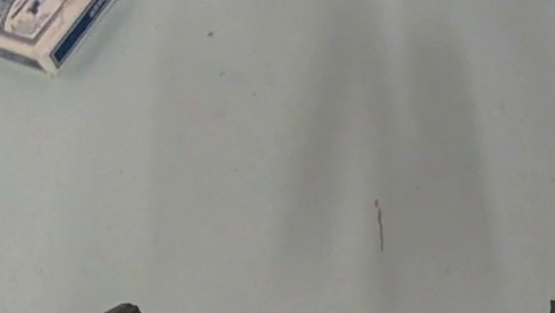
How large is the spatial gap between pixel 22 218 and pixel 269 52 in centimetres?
14.8

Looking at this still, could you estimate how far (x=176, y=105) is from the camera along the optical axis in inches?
14.20

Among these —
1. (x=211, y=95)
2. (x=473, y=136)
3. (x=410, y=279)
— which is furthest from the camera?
(x=211, y=95)

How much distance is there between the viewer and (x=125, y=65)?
0.385m

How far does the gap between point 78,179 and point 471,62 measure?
0.663ft

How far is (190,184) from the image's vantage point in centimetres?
32.9

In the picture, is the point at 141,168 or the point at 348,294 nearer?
the point at 348,294

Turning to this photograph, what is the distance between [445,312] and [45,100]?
0.242 metres

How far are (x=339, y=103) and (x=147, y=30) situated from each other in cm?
12.5

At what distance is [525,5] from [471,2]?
2.7cm

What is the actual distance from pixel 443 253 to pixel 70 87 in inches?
8.72

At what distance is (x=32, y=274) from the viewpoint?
32.0 cm

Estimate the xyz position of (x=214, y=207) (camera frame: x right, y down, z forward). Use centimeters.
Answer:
(-2.9, 2.4, 31.9)

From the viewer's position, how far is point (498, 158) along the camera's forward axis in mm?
300

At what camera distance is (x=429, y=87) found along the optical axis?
13.07 inches

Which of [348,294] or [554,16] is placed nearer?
[348,294]

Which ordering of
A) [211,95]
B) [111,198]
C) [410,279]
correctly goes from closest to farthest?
1. [410,279]
2. [111,198]
3. [211,95]

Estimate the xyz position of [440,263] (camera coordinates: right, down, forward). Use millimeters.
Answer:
(68, 45, 278)

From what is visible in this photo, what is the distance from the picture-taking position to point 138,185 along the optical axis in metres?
0.336

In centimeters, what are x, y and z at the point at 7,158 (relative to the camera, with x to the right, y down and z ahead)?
(-13.7, 0.2, 36.4)

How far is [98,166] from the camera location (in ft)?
1.143

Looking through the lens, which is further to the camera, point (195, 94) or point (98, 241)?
point (195, 94)

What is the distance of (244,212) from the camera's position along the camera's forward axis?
0.314m
